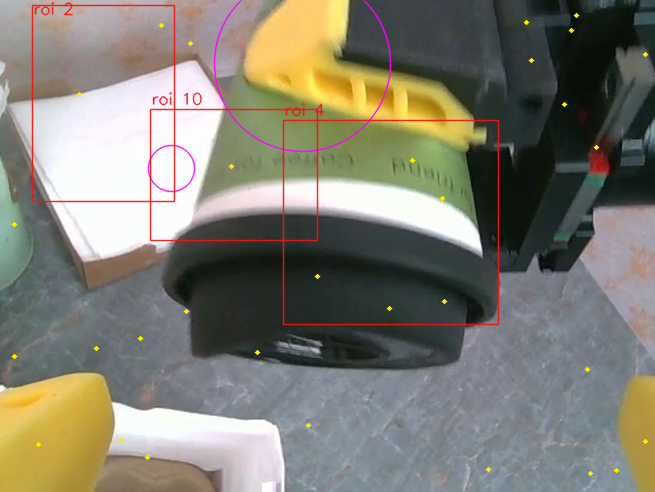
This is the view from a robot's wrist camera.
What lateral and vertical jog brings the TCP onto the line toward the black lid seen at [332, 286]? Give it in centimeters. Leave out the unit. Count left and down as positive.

(+0.7, -1.2)

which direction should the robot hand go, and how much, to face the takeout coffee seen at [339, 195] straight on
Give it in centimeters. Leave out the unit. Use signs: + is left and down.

(+0.5, -2.7)

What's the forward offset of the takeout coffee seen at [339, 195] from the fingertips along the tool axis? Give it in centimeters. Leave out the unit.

3.0

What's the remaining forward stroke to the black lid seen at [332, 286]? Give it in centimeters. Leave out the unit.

1.9

